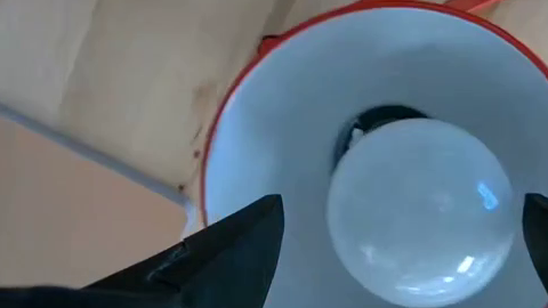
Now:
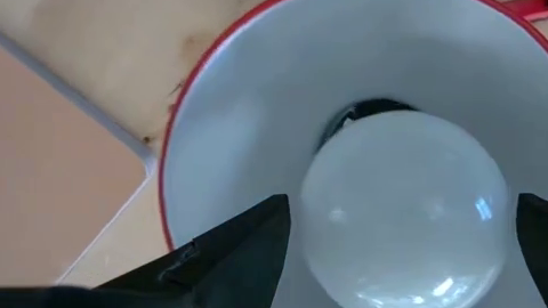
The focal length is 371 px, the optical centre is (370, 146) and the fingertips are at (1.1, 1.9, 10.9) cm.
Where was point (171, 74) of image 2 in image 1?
[189, 123]
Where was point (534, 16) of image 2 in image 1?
out of view
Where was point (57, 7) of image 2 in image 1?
[81, 92]
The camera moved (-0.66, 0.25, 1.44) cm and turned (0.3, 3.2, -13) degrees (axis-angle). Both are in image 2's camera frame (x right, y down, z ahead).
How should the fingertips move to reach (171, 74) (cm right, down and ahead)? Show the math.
Same point in image 1: (189, 123)
Lens distortion: small
With the camera's turn undone = (189, 123) rotated by (-0.3, -3.2, 13) degrees = (173, 81)
Parallax in y = 81 - 74 = 7 px, too small to triangulate
Depth ~ 21.6 cm
Right of the camera = (x - centre x) * depth / focal length = (171 - 370) * 21.6 / 371 = -11.6 cm
Down from the camera = (y - centre y) * depth / focal length = (74 - 146) * 21.6 / 371 = -4.2 cm
From the fingertips = (right, down, depth) - fingertips = (-11.6, -4.2, 21.6) - (1.1, 1.9, 10.9) = (-12.7, -6.1, 10.7) cm
If I closed now, would that point be between the fingertips? no
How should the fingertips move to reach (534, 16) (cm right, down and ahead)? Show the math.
Same point in image 1: out of view, so can't triangulate
Depth ~ 20.8 cm
Right of the camera = (x - centre x) * depth / focal length = (534 - 370) * 20.8 / 371 = 9.2 cm
Down from the camera = (y - centre y) * depth / focal length = (16 - 146) * 20.8 / 371 = -7.3 cm
From the fingertips = (right, down, depth) - fingertips = (9.2, -7.3, 20.8) - (1.1, 1.9, 10.9) = (8.1, -9.2, 9.9) cm
If I closed now, would that point be between the fingertips? no
